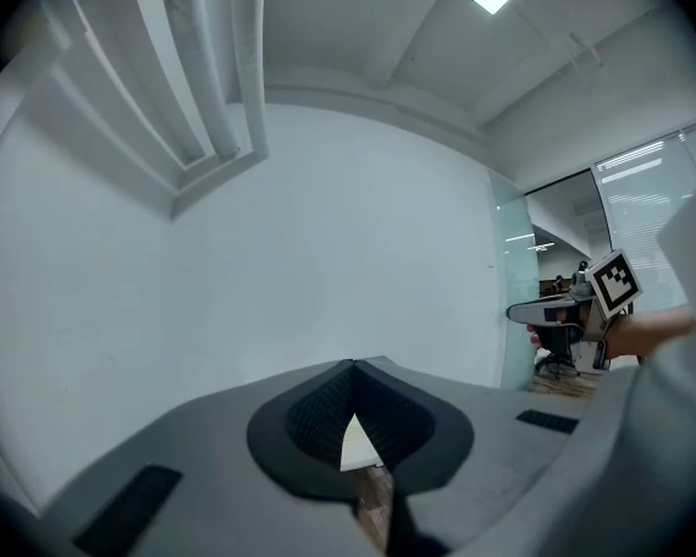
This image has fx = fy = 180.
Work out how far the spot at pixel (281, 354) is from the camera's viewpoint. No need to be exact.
About 94cm.
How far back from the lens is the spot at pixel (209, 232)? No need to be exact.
About 86cm.
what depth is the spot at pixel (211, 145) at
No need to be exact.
About 82cm.
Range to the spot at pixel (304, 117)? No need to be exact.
About 104cm.
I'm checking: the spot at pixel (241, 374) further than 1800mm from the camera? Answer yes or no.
No.
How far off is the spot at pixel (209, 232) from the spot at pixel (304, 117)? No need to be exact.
About 101cm.
